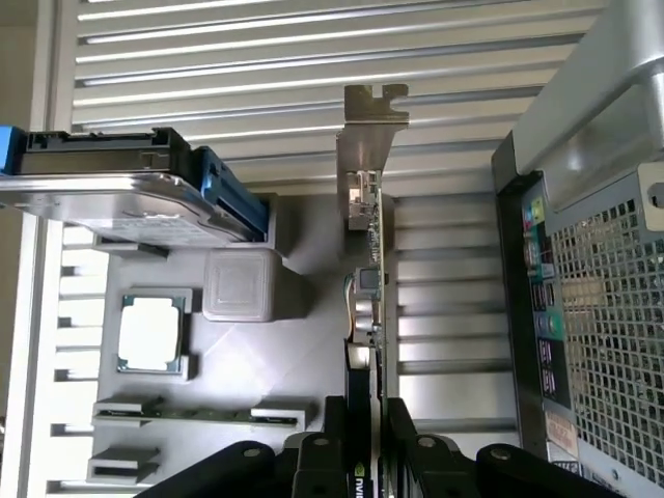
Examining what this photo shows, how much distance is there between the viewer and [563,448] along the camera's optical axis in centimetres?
22.7

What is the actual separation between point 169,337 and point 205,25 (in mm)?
260

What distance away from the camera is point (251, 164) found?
0.32 m

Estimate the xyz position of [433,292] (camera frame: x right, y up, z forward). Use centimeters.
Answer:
(7.2, -2.7, 28.9)

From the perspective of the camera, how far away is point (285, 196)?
306 millimetres

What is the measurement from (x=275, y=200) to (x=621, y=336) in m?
0.20

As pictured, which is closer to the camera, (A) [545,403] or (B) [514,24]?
(A) [545,403]

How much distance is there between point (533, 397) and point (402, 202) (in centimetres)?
15.6

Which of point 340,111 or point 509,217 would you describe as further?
point 340,111

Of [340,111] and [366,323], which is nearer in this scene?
[366,323]

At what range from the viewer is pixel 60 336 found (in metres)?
0.32

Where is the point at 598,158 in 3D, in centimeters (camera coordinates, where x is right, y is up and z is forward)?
(12.4, 4.5, 18.8)

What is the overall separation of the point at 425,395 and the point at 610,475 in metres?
0.11

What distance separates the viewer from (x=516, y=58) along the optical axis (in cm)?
30.7

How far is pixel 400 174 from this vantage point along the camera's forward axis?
0.30 metres

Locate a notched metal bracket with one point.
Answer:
[371,125]

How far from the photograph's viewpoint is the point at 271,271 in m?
0.15

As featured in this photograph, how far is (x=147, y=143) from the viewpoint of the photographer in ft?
0.51

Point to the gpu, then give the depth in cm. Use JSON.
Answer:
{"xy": [365, 301], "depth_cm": 13.9}
